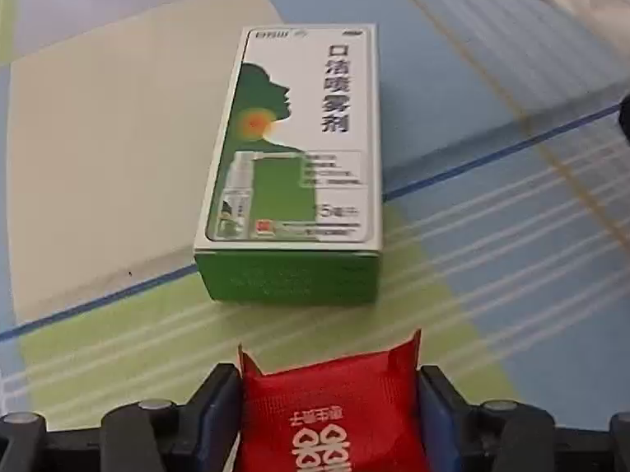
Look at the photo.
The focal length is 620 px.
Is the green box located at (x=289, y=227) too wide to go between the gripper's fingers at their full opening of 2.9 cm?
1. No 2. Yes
2. Yes
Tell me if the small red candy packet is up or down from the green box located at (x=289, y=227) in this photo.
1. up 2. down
2. down
